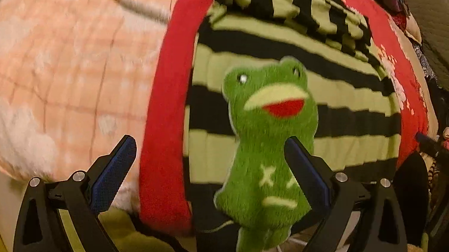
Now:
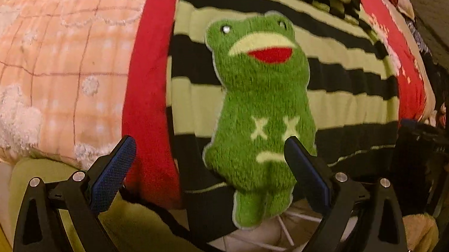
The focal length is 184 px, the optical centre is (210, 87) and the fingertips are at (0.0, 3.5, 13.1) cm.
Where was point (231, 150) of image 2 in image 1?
[240, 195]
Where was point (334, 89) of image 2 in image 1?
[339, 134]
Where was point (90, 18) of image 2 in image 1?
[106, 50]
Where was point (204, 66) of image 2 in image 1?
[220, 115]
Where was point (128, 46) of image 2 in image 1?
[146, 88]
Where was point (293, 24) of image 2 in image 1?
[306, 69]
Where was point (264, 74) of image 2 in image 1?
[276, 127]
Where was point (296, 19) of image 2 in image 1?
[309, 62]
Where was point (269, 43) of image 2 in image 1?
[283, 96]
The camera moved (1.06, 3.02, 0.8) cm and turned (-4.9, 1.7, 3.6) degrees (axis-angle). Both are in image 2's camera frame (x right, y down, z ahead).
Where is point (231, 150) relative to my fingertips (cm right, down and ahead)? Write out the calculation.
Same point in image 1: (240, 195)
Lens distortion: too large to triangulate
Depth by eye ≈ 13.4 cm
Right of the camera ≈ 1.6 cm
Down from the camera ≈ 4.9 cm
Offset = (right, down, depth) - fingertips = (1.6, 4.9, 13.4) - (0.0, 3.5, 13.1) = (1.6, 1.4, 0.3) cm
Between the fingers? maybe
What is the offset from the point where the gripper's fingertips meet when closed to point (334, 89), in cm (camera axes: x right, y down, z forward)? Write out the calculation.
Same point in image 1: (339, 134)
Lens distortion: too large to triangulate
Depth by eye ≈ 18.3 cm
Right of the camera ≈ 14.8 cm
Down from the camera ≈ 0.3 cm
Offset = (right, down, depth) - fingertips = (14.8, 0.3, 18.3) - (0.0, 3.5, 13.1) = (14.8, -3.2, 5.2) cm
Between the fingers? no
